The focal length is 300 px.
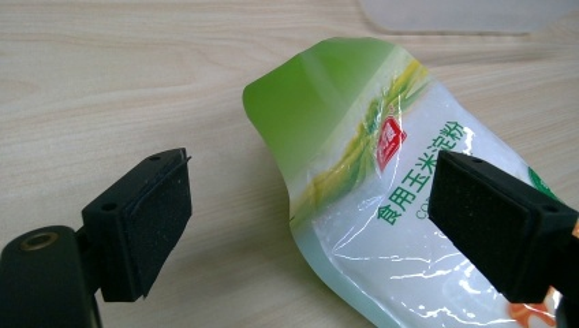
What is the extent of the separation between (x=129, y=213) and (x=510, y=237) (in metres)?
0.089

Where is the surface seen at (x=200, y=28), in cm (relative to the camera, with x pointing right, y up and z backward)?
(-5.6, 8.5, -18.3)

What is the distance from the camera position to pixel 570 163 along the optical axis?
0.245m

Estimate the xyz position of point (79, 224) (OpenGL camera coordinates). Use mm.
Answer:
(-90, -26, -126)

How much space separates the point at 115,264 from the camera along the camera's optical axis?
2.64 inches

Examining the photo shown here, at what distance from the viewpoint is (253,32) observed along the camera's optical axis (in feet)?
0.639

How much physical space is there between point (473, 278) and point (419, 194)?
0.148ft

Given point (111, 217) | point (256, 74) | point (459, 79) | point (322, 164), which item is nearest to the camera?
point (111, 217)

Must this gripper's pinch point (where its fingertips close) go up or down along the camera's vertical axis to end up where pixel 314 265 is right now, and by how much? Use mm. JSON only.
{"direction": "down", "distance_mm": 41}

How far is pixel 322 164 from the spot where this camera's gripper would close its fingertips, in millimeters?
4

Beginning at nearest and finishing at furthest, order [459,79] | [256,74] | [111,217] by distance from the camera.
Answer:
[111,217], [256,74], [459,79]

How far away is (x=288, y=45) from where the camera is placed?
0.200 m

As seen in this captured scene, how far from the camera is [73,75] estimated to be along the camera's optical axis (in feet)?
0.487

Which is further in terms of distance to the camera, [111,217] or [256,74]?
[256,74]

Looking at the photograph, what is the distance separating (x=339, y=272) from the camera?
5.12 inches

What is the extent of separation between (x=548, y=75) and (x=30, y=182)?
408mm

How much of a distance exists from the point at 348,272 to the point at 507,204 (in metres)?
0.077

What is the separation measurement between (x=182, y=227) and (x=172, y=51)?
0.392ft

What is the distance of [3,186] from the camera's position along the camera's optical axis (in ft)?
0.402

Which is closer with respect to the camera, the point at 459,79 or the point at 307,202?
the point at 307,202

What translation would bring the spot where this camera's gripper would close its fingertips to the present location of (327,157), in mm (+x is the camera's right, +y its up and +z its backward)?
(5, 4, -3)

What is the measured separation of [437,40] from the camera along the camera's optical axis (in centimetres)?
25.3

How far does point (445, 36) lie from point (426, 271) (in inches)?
8.44

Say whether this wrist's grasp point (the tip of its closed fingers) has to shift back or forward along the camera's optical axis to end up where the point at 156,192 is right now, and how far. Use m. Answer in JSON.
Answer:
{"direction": "back", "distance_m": 0.033}

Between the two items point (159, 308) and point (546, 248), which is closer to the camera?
point (546, 248)

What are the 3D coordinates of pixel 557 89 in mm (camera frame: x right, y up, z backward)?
(258, 72, -283)

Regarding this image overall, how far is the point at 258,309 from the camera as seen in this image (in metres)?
0.134
